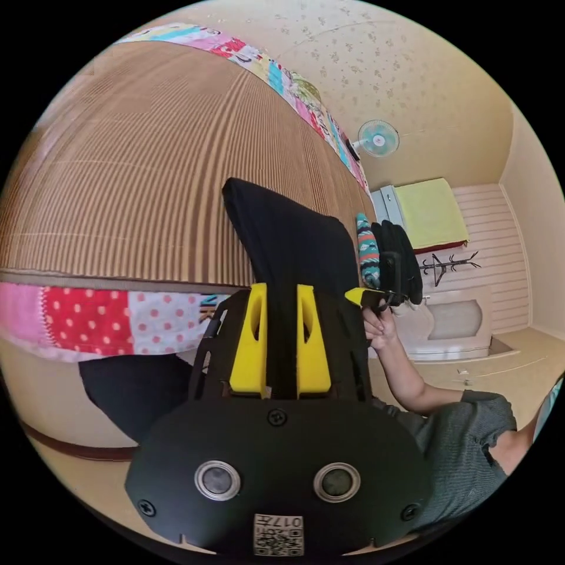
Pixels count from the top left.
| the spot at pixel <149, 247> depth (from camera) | 177 millimeters |
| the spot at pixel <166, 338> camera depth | 204 millimeters |
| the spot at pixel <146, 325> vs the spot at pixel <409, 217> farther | the spot at pixel <409, 217> |
